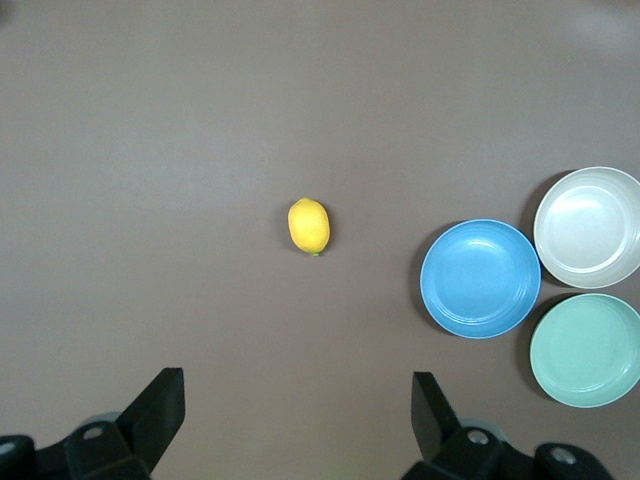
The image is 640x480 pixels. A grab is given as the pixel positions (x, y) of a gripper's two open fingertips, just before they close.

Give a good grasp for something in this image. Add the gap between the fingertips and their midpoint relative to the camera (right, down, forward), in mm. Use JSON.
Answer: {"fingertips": [[283, 226], [335, 226]], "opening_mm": 83, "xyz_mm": [-22, -28, 615]}

